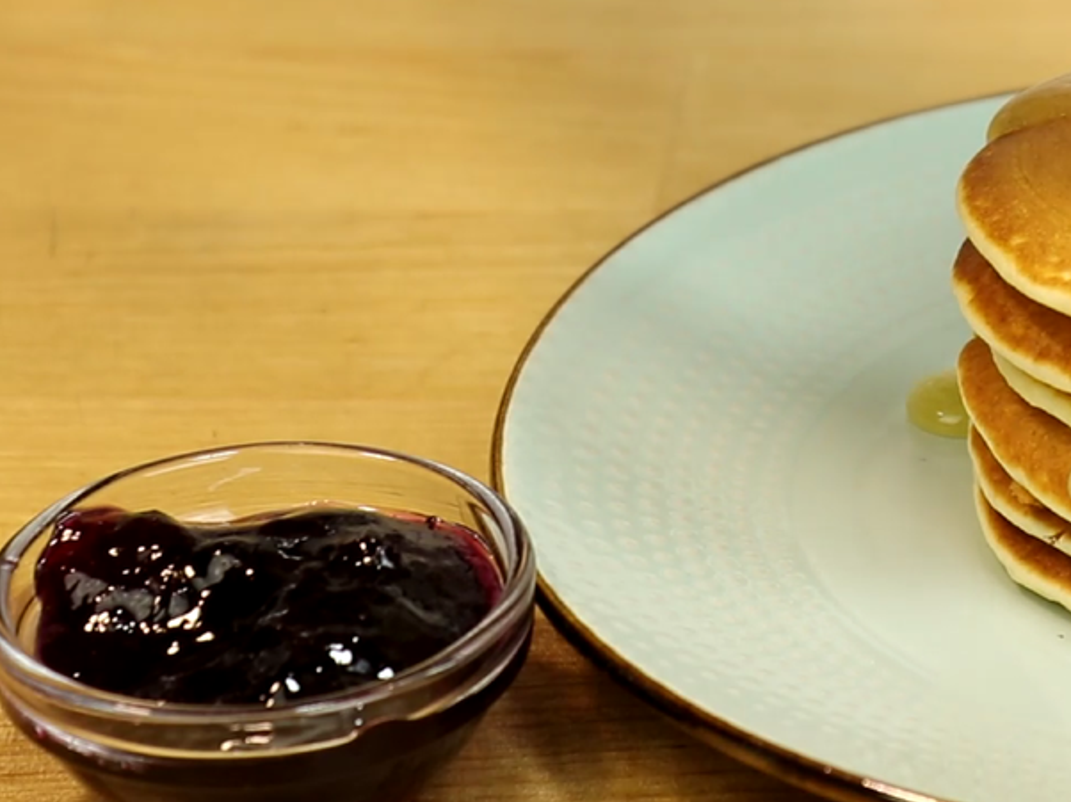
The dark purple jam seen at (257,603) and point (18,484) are 13.1 centimeters apart.
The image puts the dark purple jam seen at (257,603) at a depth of 48.8 centimeters.
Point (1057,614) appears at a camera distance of 55.1 centimeters.
